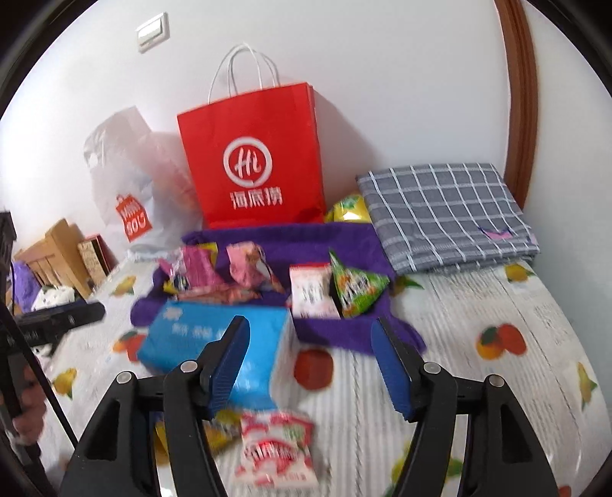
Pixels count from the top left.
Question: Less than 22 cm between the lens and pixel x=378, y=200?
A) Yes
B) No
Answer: B

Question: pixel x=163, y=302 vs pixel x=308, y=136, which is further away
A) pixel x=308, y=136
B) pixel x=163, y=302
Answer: A

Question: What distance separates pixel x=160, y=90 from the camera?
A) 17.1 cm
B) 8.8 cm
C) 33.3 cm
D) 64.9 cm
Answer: C

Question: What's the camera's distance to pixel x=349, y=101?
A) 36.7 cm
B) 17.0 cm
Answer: A

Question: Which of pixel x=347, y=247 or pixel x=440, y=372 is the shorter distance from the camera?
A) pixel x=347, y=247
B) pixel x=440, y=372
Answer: B

